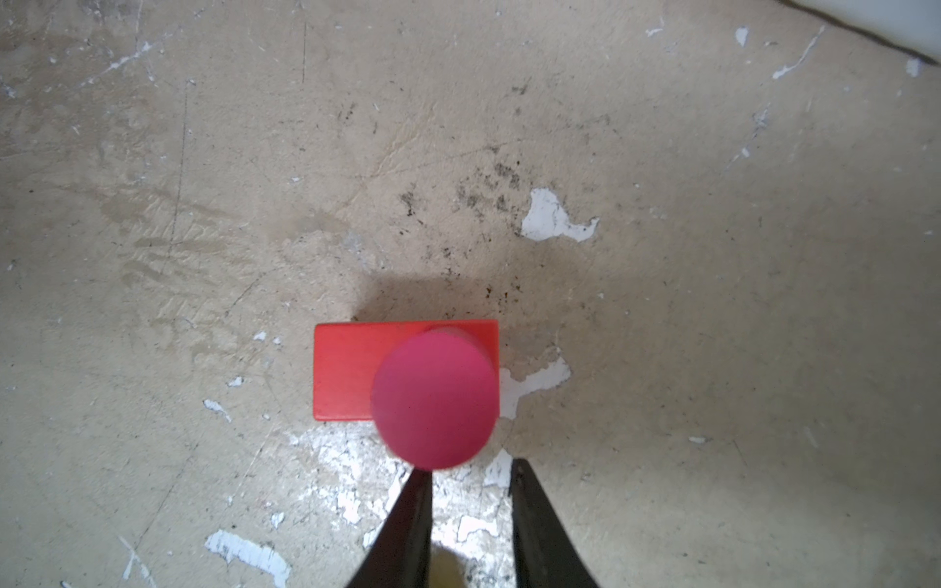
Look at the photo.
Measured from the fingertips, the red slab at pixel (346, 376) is 5 cm away.
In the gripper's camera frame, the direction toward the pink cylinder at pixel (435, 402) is up.
